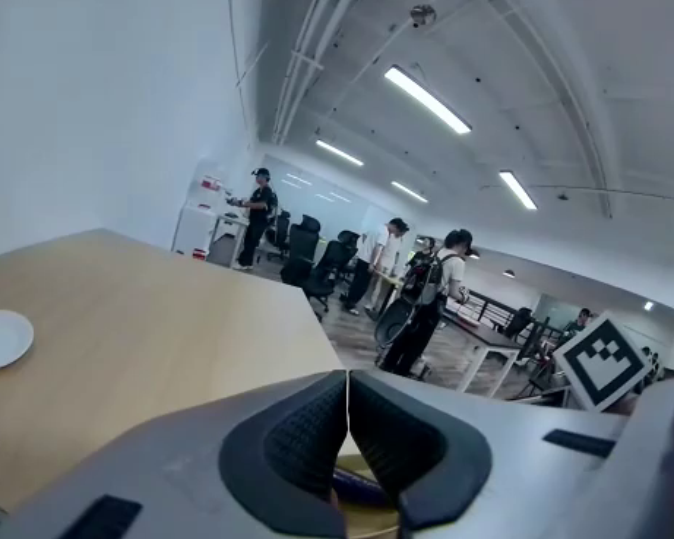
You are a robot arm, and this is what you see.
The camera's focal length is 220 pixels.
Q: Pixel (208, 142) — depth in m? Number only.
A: 1.57
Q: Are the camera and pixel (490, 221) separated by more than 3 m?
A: Yes.
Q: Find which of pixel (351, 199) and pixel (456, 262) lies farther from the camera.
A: pixel (351, 199)
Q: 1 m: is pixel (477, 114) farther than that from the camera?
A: Yes.
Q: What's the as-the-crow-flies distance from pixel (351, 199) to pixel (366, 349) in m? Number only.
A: 3.33
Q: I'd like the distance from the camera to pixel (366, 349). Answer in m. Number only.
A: 2.21
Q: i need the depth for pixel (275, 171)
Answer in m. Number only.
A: 4.25
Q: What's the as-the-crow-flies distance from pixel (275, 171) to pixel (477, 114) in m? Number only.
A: 3.75
